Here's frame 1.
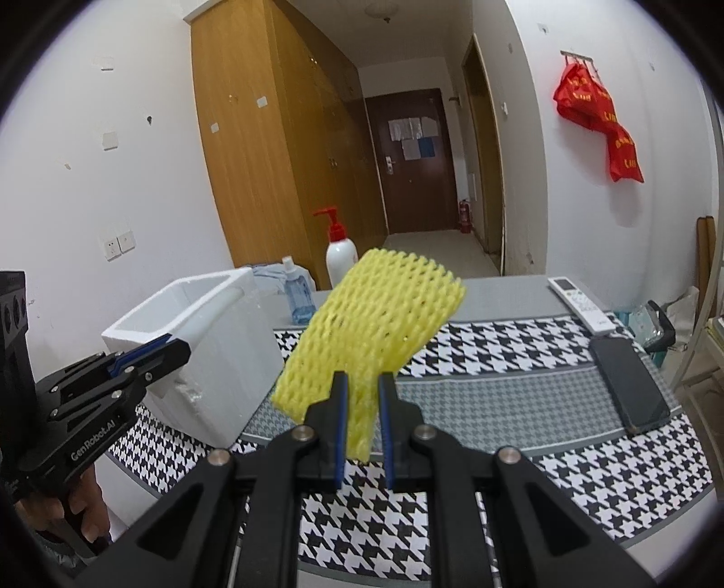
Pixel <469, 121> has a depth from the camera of 2.264 meters.
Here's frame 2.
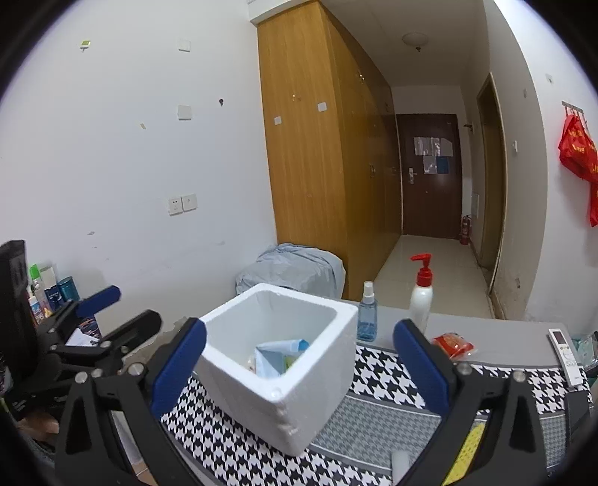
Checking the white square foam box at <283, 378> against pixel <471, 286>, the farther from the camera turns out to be pixel <471, 286>.
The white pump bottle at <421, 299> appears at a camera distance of 0.333 meters.
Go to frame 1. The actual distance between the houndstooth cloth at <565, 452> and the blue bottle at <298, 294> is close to 0.464 meters.
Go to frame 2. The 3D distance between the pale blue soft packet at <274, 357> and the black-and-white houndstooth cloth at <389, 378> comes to 0.206 meters.
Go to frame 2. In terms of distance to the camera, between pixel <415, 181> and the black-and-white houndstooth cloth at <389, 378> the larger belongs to pixel <415, 181>.
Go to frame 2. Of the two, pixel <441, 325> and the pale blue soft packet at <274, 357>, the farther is pixel <441, 325>.
